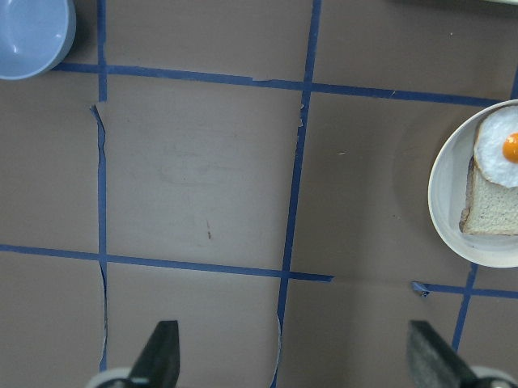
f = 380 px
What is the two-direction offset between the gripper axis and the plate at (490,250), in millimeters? right by 268; down by 45
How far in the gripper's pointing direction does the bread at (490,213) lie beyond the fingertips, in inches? 11.4
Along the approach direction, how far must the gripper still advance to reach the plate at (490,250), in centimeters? 30.1
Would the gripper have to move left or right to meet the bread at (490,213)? right
